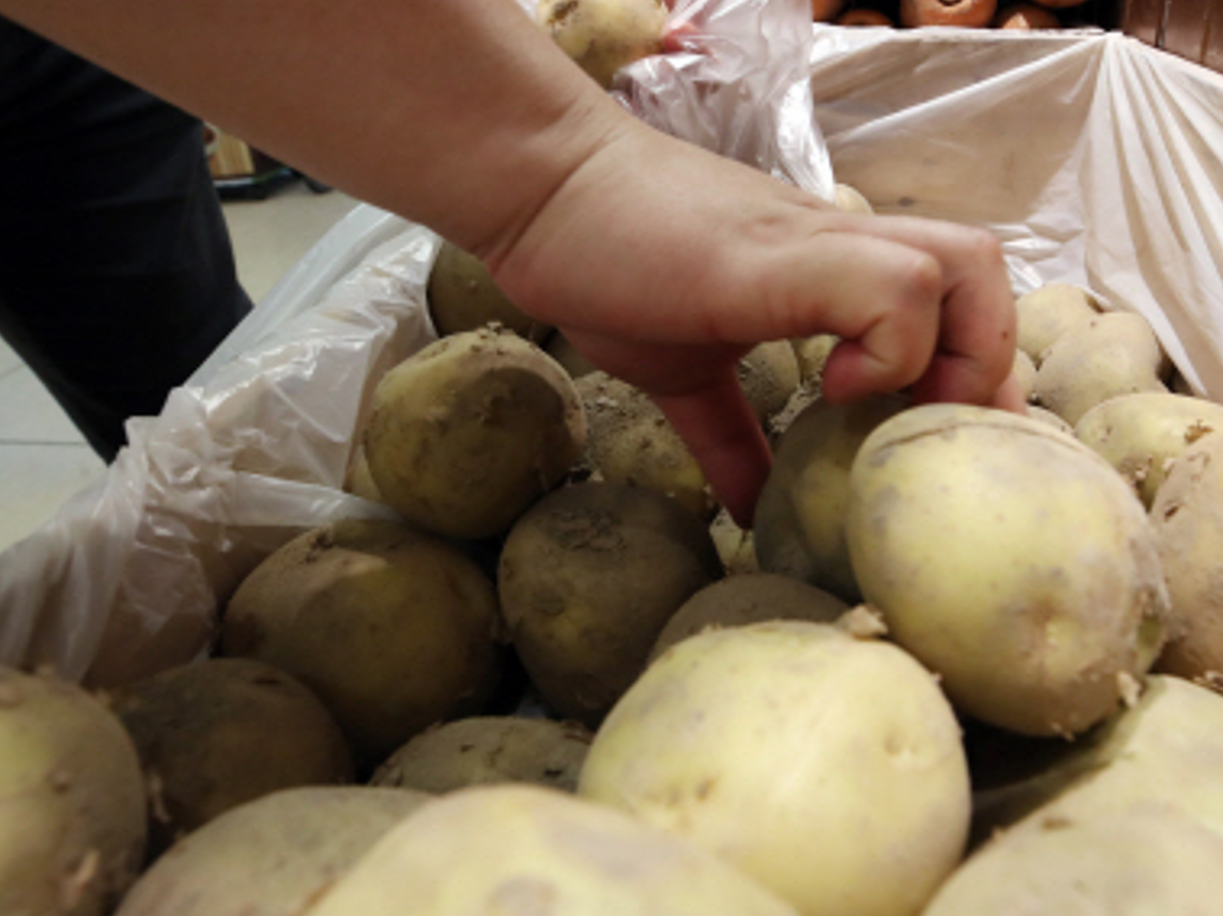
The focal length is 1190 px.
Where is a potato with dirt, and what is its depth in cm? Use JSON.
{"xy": [798, 772], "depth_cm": 18.7}
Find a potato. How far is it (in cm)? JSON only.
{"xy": [1208, 785], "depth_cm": 20.2}
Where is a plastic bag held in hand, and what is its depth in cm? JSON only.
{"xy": [708, 20], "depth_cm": 43.1}
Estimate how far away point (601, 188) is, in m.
0.236
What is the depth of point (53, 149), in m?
0.368
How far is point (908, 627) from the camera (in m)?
0.213
